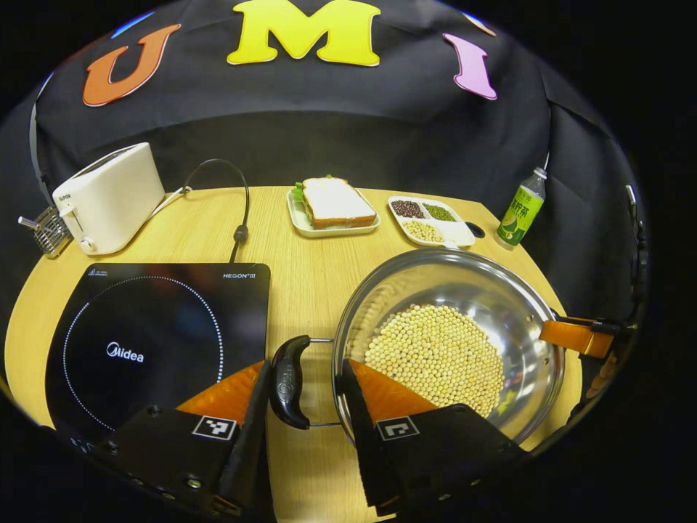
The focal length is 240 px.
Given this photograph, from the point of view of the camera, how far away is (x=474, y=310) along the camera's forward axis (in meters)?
0.249

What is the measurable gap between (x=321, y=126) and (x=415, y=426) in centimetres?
56.8

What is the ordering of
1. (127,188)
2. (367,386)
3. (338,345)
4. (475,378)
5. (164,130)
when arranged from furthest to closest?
(164,130) > (127,188) > (475,378) > (338,345) > (367,386)

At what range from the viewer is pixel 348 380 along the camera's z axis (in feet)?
0.377

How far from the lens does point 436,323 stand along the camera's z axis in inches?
9.46

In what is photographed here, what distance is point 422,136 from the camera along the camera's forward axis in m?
0.492

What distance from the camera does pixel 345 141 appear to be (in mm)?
483

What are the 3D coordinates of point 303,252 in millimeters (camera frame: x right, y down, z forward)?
(-62, -14, 319)

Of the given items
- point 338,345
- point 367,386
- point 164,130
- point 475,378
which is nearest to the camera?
point 367,386

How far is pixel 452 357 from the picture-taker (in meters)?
0.213

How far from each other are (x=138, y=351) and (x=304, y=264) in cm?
23.2

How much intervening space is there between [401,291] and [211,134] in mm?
526

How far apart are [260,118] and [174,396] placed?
1.828ft

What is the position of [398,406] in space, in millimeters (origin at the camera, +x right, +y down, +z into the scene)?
(26, 75, 86)

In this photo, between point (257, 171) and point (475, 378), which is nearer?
point (475, 378)

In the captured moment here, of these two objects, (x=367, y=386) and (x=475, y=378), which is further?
(x=475, y=378)

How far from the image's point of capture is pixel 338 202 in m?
0.364

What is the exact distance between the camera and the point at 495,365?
206 mm

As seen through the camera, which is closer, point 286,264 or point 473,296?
point 473,296

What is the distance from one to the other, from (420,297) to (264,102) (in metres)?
0.515

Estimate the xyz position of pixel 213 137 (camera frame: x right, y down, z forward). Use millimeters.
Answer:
(-291, -324, 387)

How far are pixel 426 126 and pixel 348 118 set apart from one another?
20.2 centimetres

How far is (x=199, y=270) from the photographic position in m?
0.213
